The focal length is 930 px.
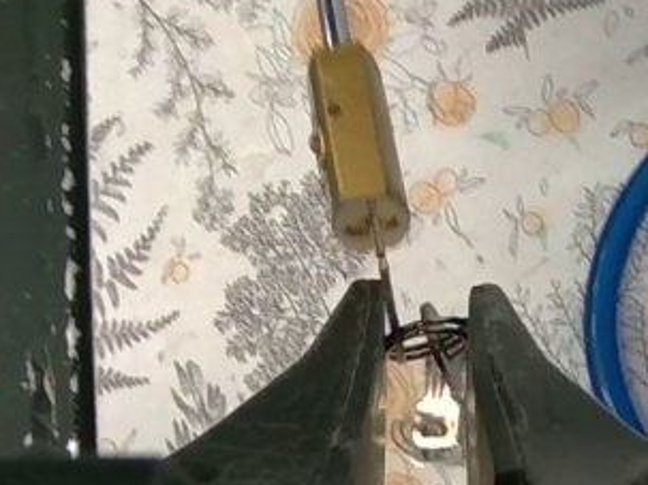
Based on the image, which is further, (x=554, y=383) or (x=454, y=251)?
(x=454, y=251)

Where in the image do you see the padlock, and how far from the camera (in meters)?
(358, 144), 0.140 meters

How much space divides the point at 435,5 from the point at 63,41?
0.17m

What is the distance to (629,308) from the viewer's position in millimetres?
320

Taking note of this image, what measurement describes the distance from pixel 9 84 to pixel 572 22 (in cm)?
24.3

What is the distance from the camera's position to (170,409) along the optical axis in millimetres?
366

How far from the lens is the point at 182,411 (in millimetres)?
365

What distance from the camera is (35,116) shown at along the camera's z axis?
1.349 feet

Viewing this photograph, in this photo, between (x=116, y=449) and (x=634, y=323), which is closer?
(x=634, y=323)

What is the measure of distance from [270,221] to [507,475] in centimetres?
29.7

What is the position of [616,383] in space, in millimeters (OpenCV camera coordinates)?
(100, 48, 308)

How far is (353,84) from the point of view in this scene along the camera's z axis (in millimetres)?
143

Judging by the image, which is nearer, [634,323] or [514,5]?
[634,323]

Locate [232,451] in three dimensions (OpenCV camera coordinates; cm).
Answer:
(-0.8, 1.8, 8.4)

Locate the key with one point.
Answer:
[428, 349]

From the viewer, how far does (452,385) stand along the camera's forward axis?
33.1 cm

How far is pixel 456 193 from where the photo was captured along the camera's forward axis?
0.35 meters

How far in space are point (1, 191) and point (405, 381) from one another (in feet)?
0.63

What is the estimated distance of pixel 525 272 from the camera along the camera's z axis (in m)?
0.33
